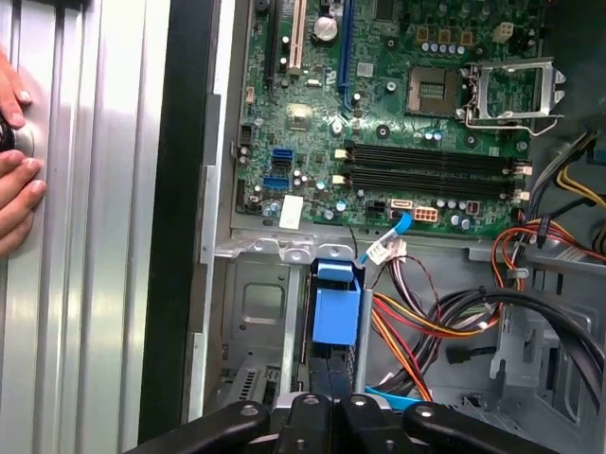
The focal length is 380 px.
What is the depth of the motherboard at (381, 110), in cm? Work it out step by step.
Real size ≈ 23.9 cm
Edges: (242, 103), (532, 119)
Size in the image = √((532 - 242)² + (119 - 103)²) = 290 px
Depth = focal length × real size / size in the image = 380 × 23.9 / 290 = 31.3 cm
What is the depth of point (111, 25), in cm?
33.4
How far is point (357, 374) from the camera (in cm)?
19.1
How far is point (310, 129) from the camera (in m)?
0.316
